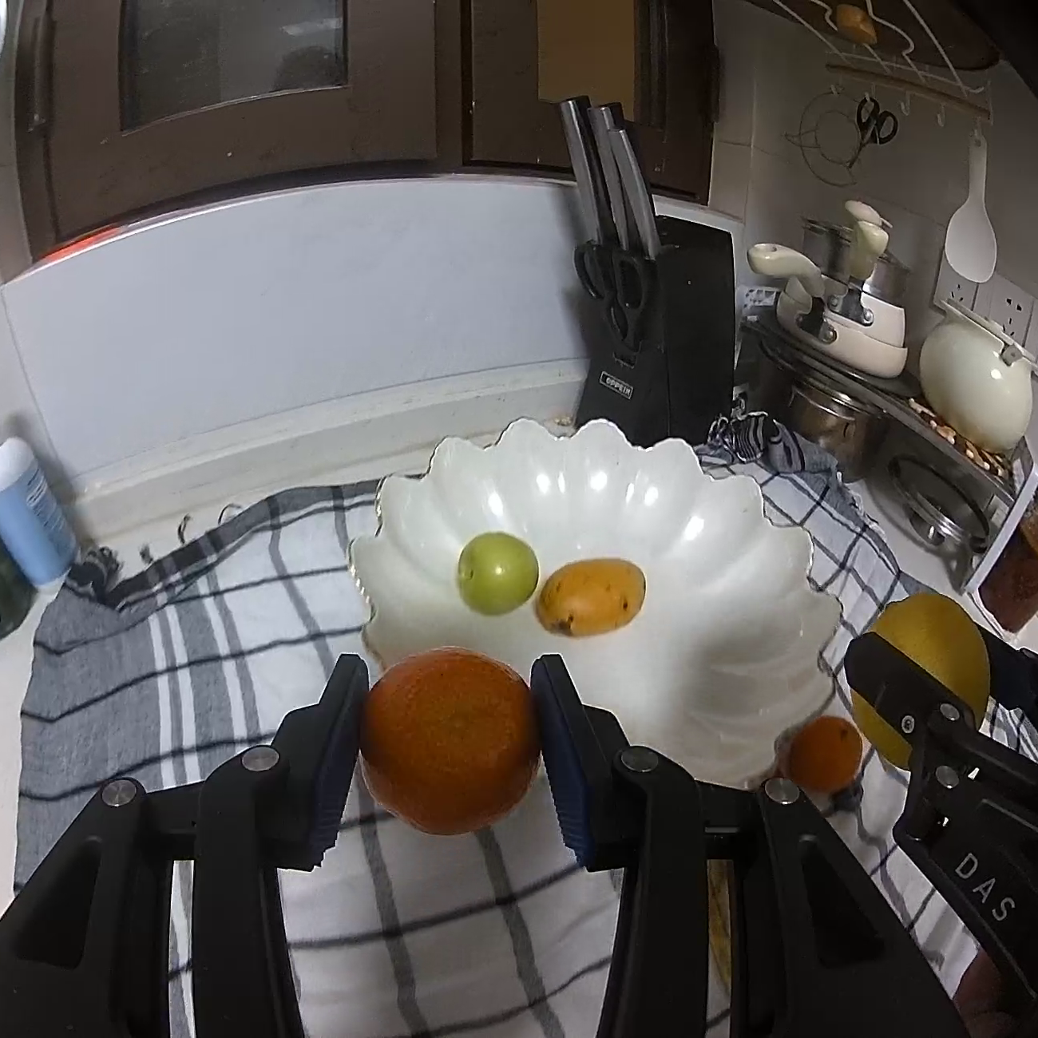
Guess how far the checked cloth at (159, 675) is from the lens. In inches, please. Approximately 10.7 in
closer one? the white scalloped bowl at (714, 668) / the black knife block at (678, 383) The white scalloped bowl
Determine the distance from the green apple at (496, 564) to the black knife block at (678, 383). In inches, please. Approximately 10.6 in
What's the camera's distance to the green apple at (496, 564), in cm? Approximately 27.9 cm
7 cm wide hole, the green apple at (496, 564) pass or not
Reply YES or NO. YES
